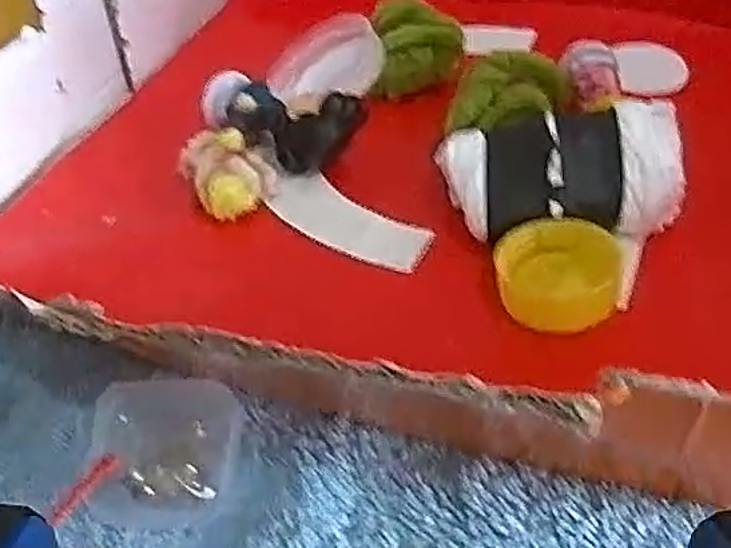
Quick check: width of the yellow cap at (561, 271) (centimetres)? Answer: Best guess: 3.0 cm.
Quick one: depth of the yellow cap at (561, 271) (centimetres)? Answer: The camera is 19.4 cm from the yellow cap at (561, 271).
